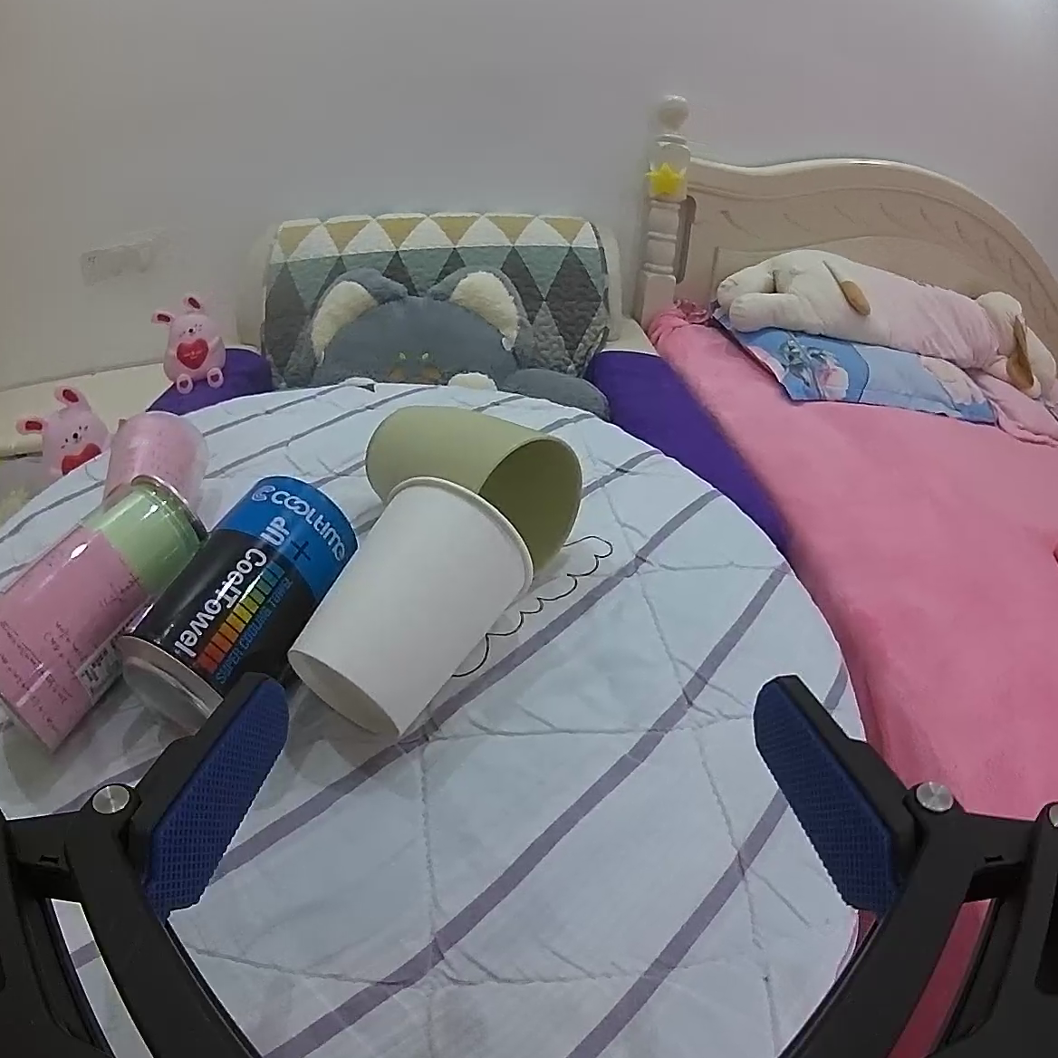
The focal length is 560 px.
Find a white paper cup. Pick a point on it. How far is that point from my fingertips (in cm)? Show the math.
Where the fingertips would meet: at (522, 677), depth ≈ 12.9 cm
White paper cup: at (440, 562), depth ≈ 20.6 cm
Forward = object depth − fingertip depth = 20.6 − 12.9 = 7.7 cm
Right of the fingertips ≈ -3.0 cm
Down from the fingertips ≈ -2.2 cm
Total distance = √(forward² + right² + down²) = √(7.7² + (-3.0)² + (-2.2)²) = 8.6 cm
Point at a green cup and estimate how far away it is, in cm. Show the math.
Pixel: (526, 472)
Edge pixels: (379, 427), (575, 517)
Size in pixels = √((575 − 379)² + (517 − 427)²) = 216 px
Physical size ≈ 11.6 cm
Depth = focal length × physical size / size in pixels = 560 × 11.6 / 216 = 30.1 cm
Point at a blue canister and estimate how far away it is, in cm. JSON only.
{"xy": [245, 599], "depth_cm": 18.9}
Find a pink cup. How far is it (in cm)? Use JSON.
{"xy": [164, 447], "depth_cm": 27.9}
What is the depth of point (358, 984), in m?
0.124
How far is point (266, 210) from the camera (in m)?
1.002
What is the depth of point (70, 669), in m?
0.166
